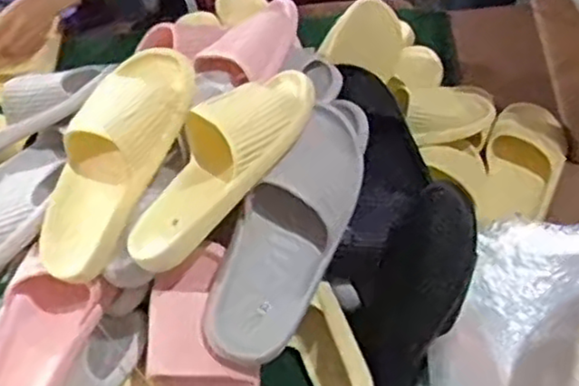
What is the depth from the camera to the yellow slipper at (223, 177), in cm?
67.4
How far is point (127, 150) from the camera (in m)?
0.65
